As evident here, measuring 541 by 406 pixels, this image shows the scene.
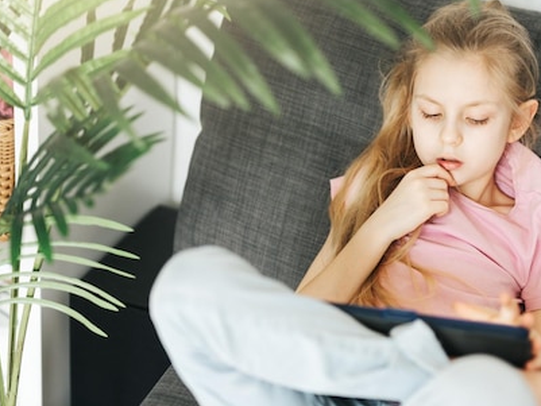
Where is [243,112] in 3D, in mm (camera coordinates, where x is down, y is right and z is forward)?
(-142, -42, 1610)

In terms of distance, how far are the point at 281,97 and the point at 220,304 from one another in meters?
0.58

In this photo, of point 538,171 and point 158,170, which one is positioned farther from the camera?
point 158,170

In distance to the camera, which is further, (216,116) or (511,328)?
(216,116)

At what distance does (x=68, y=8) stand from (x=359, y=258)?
543 mm

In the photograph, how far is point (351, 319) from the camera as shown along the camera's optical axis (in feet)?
3.69

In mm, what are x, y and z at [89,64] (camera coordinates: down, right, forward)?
(-160, -208, 1194)

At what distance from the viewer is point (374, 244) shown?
4.75 ft

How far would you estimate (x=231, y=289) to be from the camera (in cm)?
111

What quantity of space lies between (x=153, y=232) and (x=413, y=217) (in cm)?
71

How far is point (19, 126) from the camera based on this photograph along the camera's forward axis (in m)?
1.54

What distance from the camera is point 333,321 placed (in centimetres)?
110

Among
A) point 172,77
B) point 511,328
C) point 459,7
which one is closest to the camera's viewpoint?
point 511,328

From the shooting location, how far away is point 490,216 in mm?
1494

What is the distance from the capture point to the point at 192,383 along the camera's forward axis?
1.19 meters

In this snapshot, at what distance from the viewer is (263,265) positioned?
1.61 metres

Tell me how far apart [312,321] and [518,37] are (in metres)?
0.62

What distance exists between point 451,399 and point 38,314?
845mm

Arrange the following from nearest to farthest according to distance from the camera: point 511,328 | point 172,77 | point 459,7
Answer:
point 511,328
point 459,7
point 172,77

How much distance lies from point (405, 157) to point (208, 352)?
0.53m

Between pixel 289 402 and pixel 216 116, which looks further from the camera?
pixel 216 116

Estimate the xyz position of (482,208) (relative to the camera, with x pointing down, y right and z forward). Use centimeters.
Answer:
(1, 31, 150)

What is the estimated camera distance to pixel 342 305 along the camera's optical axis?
116cm
